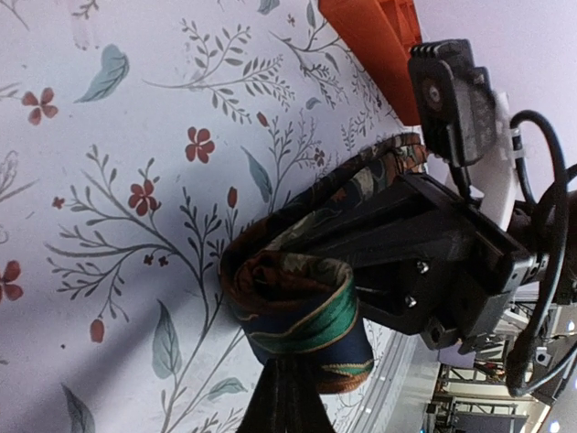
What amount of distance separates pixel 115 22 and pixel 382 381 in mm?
400

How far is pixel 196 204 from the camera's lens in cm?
12.5

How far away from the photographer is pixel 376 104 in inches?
13.03

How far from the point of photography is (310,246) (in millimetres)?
146

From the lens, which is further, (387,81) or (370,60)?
(387,81)

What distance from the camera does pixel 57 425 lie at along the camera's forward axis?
67mm

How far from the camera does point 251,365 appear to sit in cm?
14.8

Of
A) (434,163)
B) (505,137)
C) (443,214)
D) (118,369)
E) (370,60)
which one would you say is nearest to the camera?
(118,369)

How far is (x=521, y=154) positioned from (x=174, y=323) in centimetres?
16.4

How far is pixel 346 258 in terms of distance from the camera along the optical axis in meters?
0.133

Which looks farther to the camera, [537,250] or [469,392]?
[469,392]

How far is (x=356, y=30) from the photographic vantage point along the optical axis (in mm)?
250

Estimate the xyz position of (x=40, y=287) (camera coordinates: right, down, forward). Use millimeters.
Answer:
(-75, 22, 72)

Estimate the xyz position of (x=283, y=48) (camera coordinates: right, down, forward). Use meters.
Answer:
(-0.003, -0.109, 0.183)

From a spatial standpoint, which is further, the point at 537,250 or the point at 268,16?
the point at 268,16

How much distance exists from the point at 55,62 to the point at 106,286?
0.077 m

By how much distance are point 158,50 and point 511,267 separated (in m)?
0.172

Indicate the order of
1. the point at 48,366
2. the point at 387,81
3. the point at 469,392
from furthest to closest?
the point at 469,392
the point at 387,81
the point at 48,366

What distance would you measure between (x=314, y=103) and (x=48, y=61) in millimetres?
172

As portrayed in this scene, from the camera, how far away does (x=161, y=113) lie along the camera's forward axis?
0.365 feet

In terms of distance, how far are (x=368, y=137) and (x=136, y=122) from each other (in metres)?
0.240

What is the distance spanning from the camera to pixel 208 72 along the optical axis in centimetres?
13.1

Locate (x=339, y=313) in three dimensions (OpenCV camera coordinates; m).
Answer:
(0.015, 0.028, 0.086)
